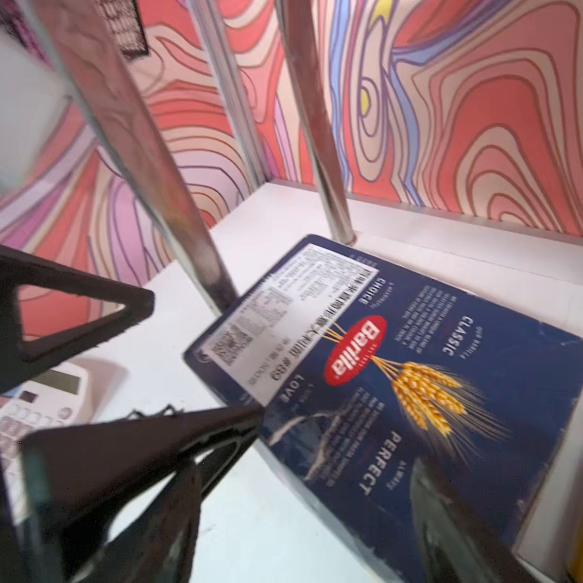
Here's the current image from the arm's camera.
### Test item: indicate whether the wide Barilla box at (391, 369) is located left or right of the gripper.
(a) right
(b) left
(a) right

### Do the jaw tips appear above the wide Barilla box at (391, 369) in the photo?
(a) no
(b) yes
(a) no

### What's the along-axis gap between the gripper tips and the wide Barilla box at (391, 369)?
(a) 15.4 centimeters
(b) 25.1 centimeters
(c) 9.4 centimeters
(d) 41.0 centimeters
(c) 9.4 centimeters

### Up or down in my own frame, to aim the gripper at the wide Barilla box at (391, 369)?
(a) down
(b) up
(a) down

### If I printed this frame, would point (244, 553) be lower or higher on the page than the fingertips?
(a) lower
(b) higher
(a) lower

